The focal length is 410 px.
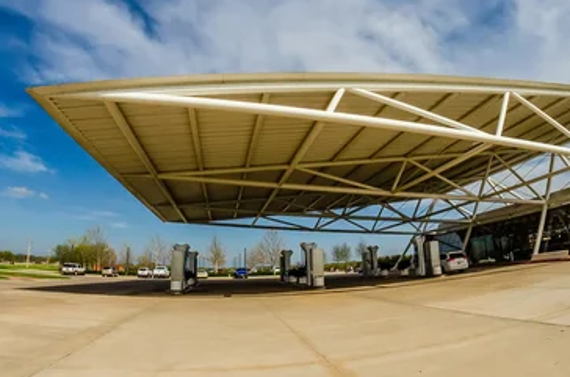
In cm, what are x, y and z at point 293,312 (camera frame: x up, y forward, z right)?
(-397, 1375, 29)

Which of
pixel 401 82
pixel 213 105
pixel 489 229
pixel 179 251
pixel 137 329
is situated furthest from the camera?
pixel 489 229

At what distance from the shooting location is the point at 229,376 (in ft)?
19.9

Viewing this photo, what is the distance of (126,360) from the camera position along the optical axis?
23.3ft

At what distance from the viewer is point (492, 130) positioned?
25841 mm

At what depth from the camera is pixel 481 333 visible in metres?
7.84

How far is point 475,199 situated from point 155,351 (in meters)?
32.5

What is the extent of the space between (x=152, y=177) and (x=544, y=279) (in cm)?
2151

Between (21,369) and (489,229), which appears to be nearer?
(21,369)

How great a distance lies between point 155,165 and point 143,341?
17.7 meters

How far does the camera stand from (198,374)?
619 cm

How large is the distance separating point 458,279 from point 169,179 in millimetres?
19166

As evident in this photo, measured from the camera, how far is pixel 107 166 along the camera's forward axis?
23179 mm

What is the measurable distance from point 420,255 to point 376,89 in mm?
21731

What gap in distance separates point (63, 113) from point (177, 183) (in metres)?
16.9

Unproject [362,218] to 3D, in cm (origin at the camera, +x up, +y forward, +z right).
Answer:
(-309, 4526, 847)

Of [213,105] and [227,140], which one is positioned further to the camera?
[227,140]

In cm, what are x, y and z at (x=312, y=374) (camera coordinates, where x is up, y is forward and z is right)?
(-256, 594, 38)

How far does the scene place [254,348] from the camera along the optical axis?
26.2 feet

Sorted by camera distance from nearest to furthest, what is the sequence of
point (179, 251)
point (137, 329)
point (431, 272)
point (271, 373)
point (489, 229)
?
point (271, 373) → point (137, 329) → point (179, 251) → point (431, 272) → point (489, 229)

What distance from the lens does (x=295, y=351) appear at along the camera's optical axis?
24.7 feet

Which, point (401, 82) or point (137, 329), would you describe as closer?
point (137, 329)

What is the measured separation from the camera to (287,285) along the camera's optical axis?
33.2 metres
